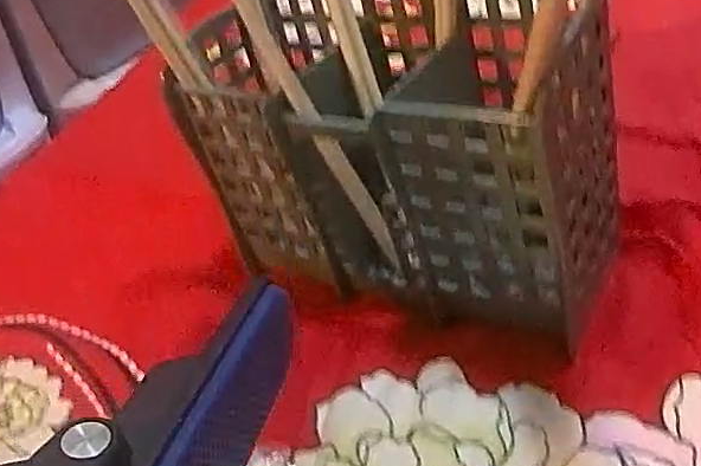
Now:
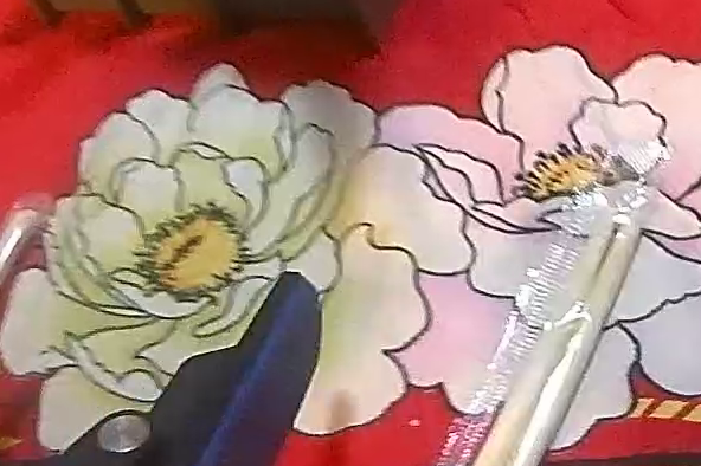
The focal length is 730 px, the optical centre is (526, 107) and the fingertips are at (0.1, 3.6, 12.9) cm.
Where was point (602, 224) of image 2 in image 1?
out of view
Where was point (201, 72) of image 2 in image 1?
[425, 362]
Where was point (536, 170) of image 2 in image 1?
out of view
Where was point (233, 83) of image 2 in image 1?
[455, 376]
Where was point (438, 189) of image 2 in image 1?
out of view
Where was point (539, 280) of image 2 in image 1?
out of view
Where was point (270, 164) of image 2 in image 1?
[495, 450]
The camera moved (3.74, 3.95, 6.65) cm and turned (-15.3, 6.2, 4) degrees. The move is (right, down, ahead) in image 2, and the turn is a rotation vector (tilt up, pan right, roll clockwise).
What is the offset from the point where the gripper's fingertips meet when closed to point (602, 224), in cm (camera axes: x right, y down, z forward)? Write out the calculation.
In image 1: out of view, so can't triangulate
Depth by eye ≈ 15.7 cm
Right of the camera = (x − centre x) × depth ÷ focal length = (602 − 526) × 15.7 ÷ 730 = 1.6 cm
Down from the camera = (y − centre y) × depth ÷ focal length = (224 − 107) × 15.7 ÷ 730 = 2.5 cm
Offset = (right, down, depth) − fingertips = (1.6, 2.5, 15.7) − (0.1, 3.6, 12.9) = (1.5, -1.1, 2.8) cm
Between the fingers? no
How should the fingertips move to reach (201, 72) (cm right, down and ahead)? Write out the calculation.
In image 1: (425, 362)
Lens distortion: too large to triangulate
Depth by eye ≈ 21.5 cm
Right of the camera ≈ -10.3 cm
Down from the camera ≈ -1.1 cm
Offset = (right, down, depth) − fingertips = (-10.3, -1.1, 21.5) − (0.1, 3.6, 12.9) = (-10.4, -4.7, 8.6) cm
Between the fingers? no
